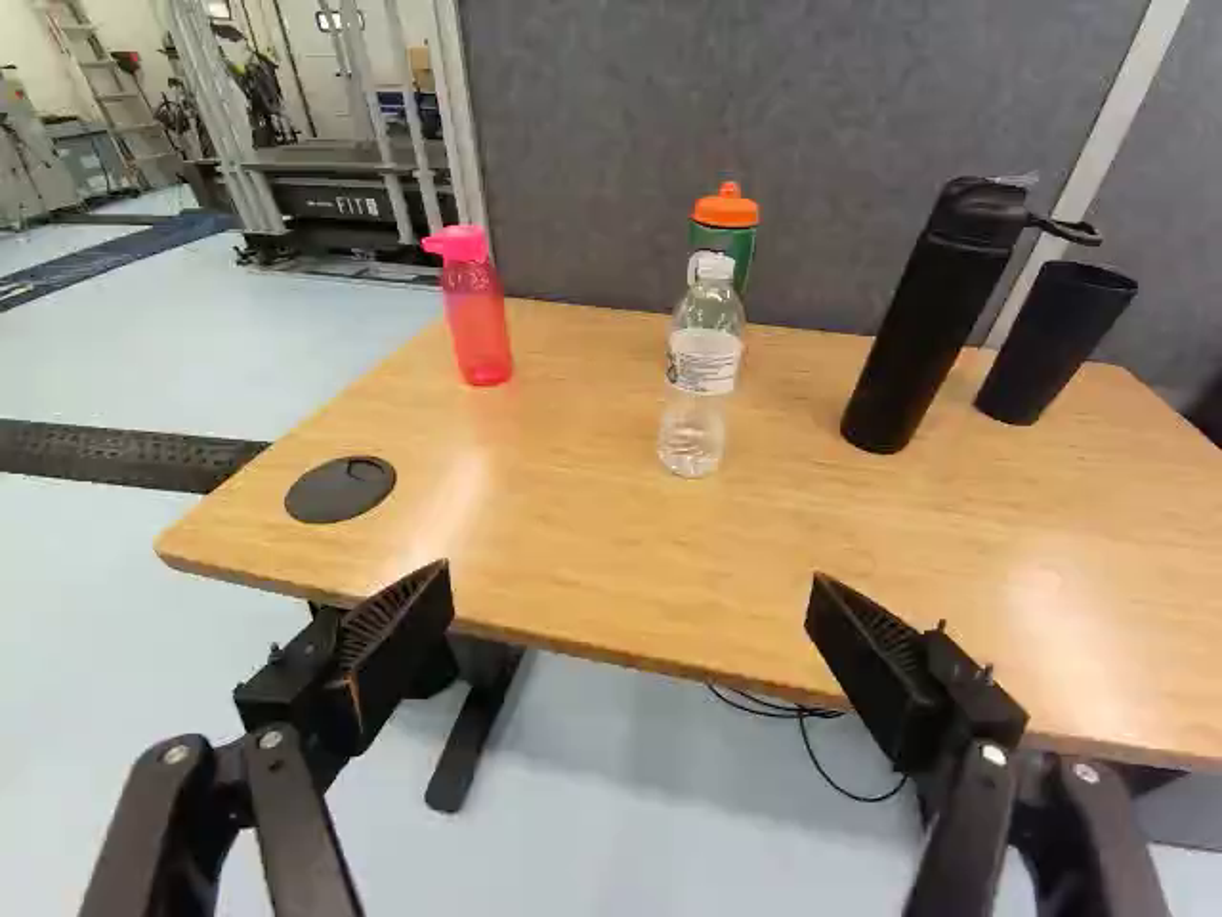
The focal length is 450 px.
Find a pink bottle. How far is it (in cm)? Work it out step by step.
Position in the image: (478, 306)
Endpoints: (444, 313), (503, 297)
Apparent size = sqrt((503 - 444)^2 + (313 - 297)^2) = 61 px
Physical size: about 7.0 cm
Depth = focal length * physical size / apparent size = 450 * 7.0 / 61 = 51.6 cm
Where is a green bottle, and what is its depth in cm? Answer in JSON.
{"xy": [724, 235], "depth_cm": 47.8}
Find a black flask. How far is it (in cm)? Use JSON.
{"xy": [932, 316], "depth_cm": 40.6}
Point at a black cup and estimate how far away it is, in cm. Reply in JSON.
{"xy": [1054, 346], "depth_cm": 48.2}
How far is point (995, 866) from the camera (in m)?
0.080
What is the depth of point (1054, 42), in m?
0.502
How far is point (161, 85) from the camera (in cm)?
470.3
